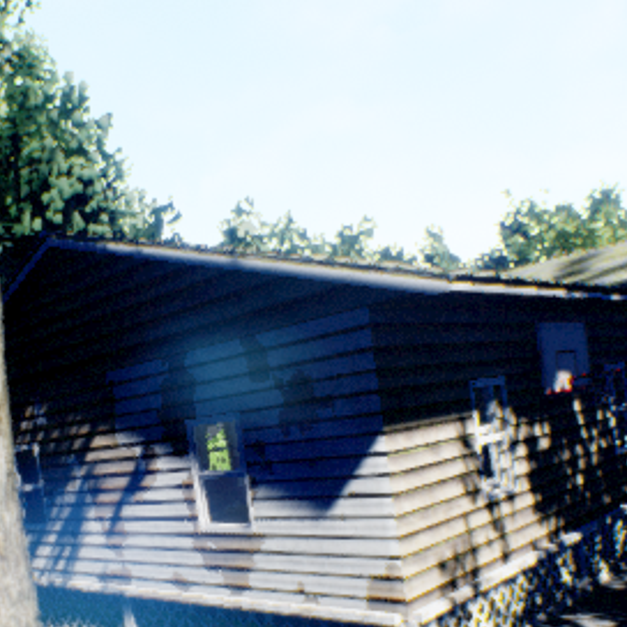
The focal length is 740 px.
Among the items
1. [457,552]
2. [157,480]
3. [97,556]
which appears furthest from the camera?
[97,556]

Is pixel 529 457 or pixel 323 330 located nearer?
pixel 323 330

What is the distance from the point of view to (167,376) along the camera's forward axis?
10358 mm

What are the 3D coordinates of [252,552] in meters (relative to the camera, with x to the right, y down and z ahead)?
(-0.78, 3.14, 9.33)

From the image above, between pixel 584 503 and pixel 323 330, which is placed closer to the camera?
pixel 323 330

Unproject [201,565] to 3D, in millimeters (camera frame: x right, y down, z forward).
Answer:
(-1550, 3561, 9884)

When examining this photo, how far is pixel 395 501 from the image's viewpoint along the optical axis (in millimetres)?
8180

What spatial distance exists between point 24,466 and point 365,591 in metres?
9.76

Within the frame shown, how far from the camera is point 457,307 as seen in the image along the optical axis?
10.0 m

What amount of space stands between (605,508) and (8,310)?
1078cm

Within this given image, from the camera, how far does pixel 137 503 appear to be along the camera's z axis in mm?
10740

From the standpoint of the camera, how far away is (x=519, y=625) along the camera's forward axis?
10.6 m

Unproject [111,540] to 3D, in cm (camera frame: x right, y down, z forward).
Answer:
(-322, 365, 1112)

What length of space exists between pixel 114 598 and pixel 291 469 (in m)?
4.64

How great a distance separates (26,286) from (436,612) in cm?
835

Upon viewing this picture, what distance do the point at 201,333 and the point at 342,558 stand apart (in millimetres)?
3517

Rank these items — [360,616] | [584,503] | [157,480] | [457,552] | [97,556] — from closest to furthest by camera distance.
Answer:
[360,616] < [457,552] < [157,480] < [97,556] < [584,503]

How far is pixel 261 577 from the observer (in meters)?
9.23

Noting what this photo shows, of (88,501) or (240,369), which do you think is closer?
(240,369)

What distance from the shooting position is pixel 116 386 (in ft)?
36.3

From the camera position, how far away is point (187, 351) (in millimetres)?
10106

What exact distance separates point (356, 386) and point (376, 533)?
65.9 inches

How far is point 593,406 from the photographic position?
525 inches
